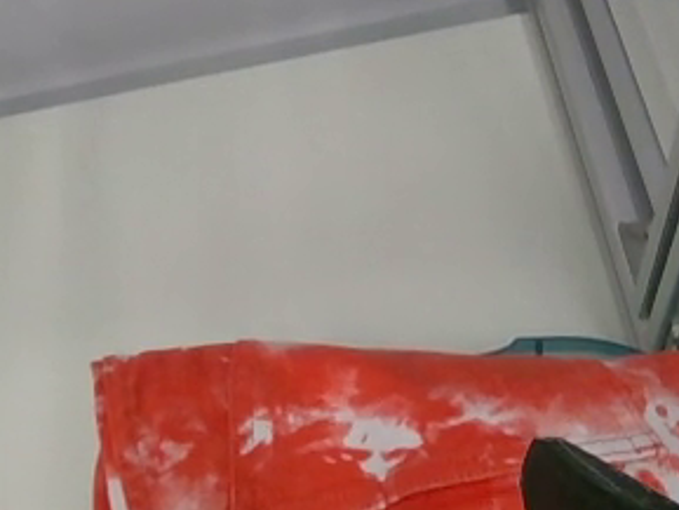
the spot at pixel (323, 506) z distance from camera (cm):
32.5
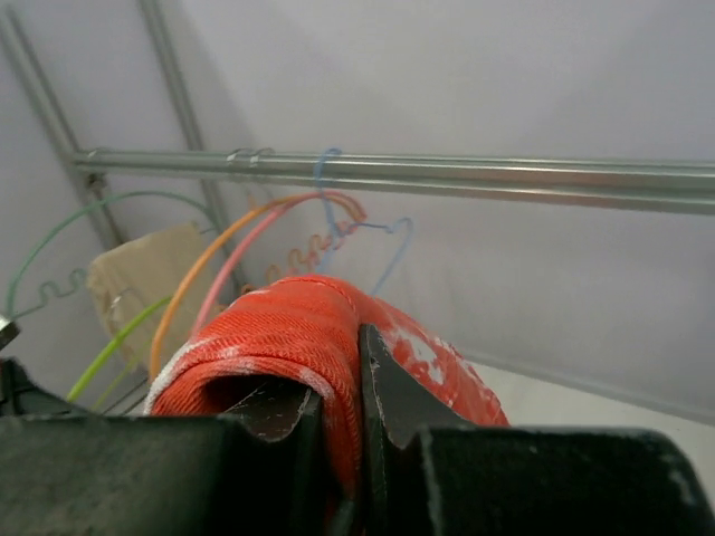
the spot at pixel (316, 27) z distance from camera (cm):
71.7
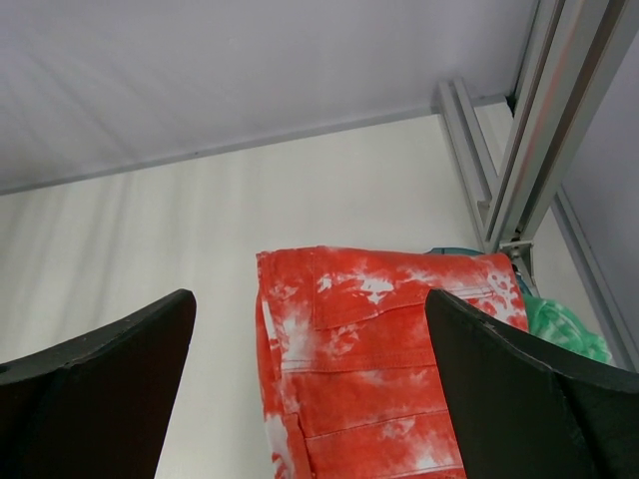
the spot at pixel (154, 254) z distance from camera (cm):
61.1
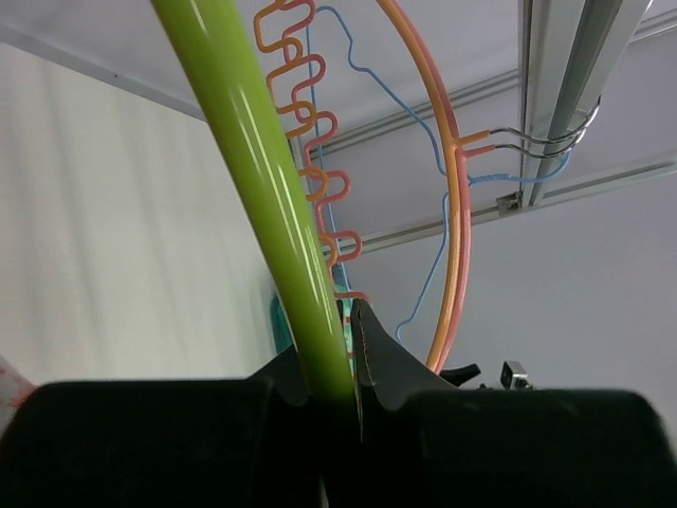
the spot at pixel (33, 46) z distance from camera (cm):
48.4
